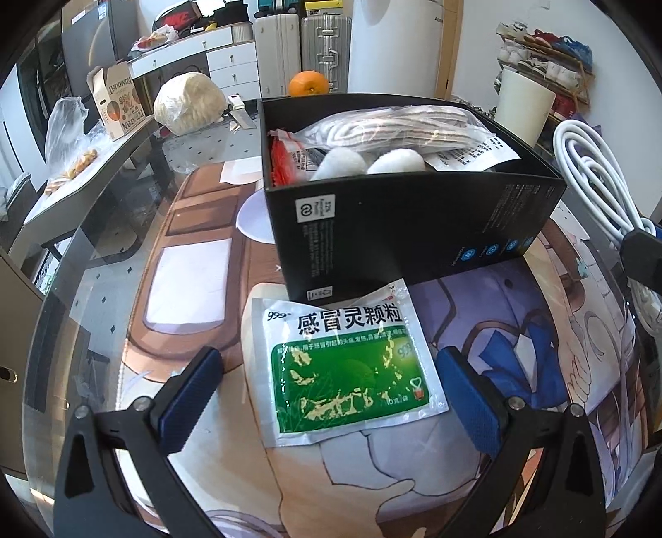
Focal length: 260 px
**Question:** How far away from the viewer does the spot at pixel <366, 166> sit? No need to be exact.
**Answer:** 8 cm, roughly.

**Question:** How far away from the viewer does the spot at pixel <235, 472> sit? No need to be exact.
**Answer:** 8 cm, roughly.

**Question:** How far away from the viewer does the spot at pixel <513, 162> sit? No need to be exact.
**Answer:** 14 cm, roughly.

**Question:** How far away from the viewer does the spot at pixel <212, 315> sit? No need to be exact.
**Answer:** 13 cm, roughly.

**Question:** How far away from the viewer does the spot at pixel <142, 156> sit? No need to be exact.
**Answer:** 28 cm, roughly.

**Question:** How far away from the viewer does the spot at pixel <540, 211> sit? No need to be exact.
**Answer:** 11 cm, roughly.

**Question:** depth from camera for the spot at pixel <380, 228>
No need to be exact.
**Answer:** Maybe 10 cm.

